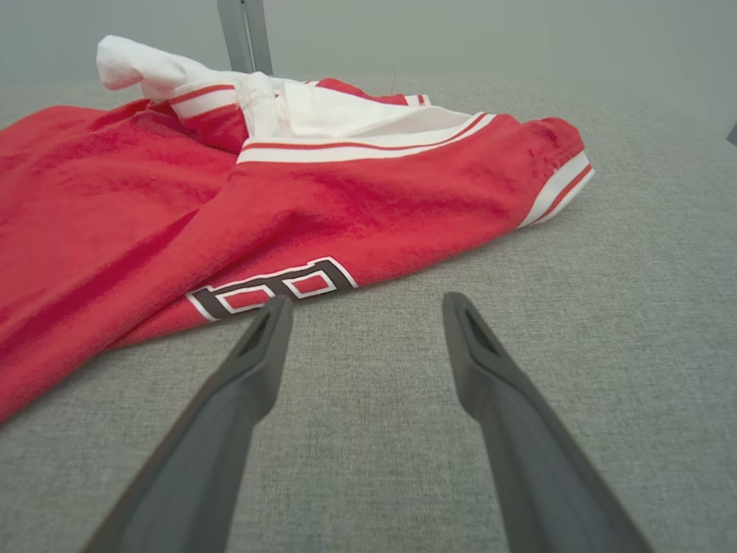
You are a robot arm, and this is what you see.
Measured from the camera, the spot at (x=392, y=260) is 0.177 m away.
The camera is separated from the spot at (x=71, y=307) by 0.152 m.
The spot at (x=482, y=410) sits 0.079 m from the camera.
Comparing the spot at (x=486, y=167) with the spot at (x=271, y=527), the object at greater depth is the spot at (x=486, y=167).
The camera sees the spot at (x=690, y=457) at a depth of 0.137 m.
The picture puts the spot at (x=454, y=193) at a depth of 0.187 m.
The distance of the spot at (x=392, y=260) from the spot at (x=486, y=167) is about 0.073 m.
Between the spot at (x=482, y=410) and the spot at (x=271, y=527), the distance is 0.087 m.
